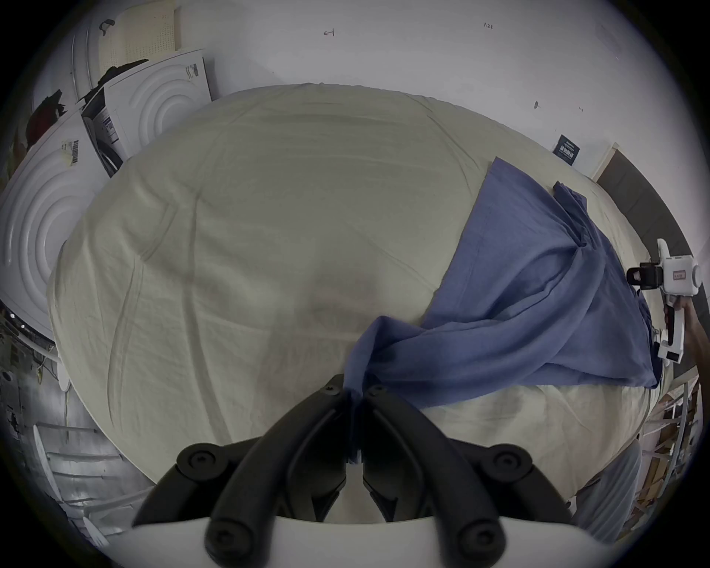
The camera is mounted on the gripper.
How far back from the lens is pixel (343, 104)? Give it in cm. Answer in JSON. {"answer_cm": 37.7}
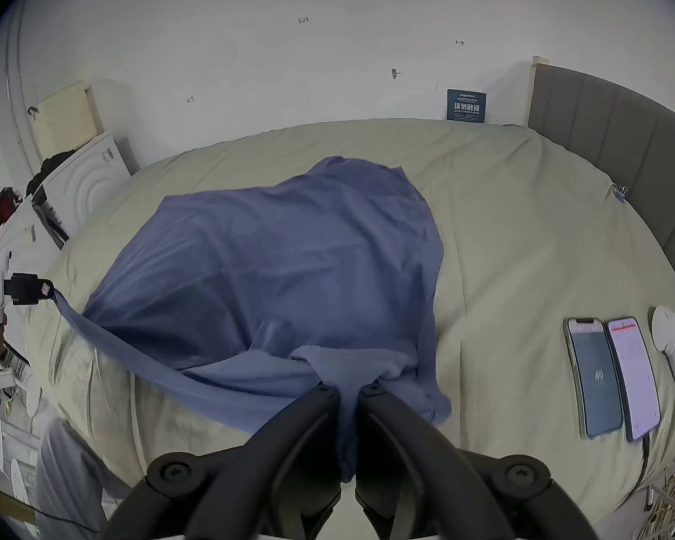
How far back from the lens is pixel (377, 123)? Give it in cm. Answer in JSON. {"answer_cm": 76.5}
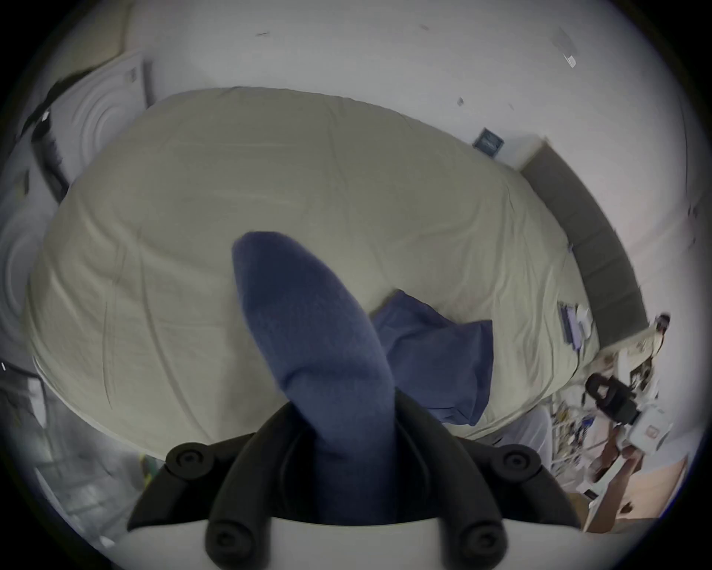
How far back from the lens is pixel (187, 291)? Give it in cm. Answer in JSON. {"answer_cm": 22.3}
